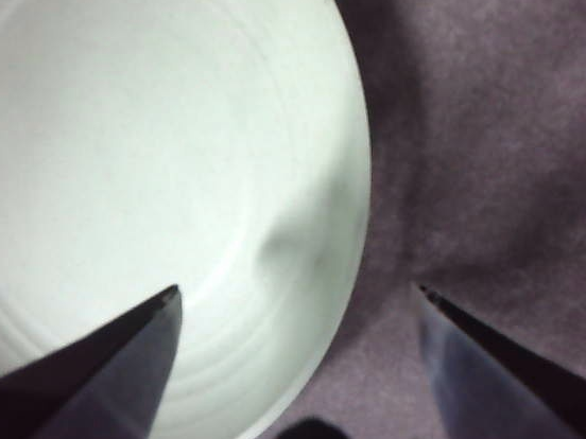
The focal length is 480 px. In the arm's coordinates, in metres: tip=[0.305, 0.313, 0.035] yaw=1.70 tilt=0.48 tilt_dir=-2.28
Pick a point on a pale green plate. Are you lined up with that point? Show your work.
Pale green plate: pixel (148, 185)
Where the gripper would land: (306, 297)
Error right in the picture ~ -0.063 m
Error up in the picture ~ 0.031 m
Picture right, in the arm's axes = (cos(yaw), sin(yaw)) = (cos(1.70), sin(1.70)) = (-0.129, 0.992)
Picture up, in the arm's axes = (-sin(yaw), cos(yaw)) = (-0.992, -0.129)
Move = error right * picture right + error up * picture up = -0.063 * (-0.129, 0.992) + 0.031 * (-0.992, -0.129) = (-0.023, -0.066) m
New position = tip + move = (0.305, 0.313) + (-0.023, -0.066) = (0.282, 0.247) m
Distance to move = sqrt((-0.023)**2 + (-0.066)**2) = 0.070 m
Lined up (within 0.02 m)? 0.070 >= 0.02, so no
